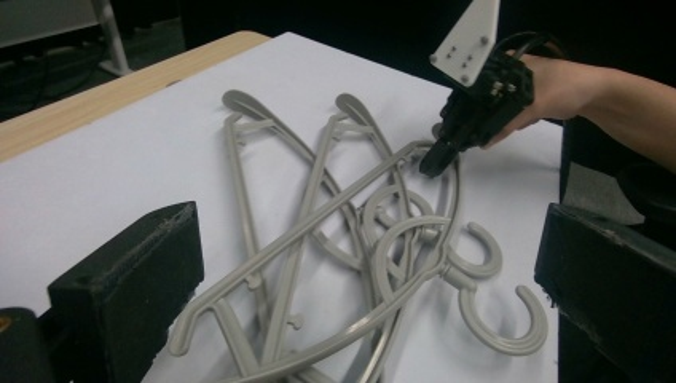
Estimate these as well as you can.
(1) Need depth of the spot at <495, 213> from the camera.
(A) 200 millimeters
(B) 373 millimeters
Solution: (B)
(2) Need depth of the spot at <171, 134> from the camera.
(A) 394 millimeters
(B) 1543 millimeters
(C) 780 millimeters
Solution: (A)
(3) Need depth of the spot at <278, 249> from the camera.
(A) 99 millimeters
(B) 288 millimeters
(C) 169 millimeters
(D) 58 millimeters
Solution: (B)
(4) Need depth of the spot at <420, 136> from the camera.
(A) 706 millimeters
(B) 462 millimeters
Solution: (B)
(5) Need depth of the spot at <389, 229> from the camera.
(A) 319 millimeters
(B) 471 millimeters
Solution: (A)
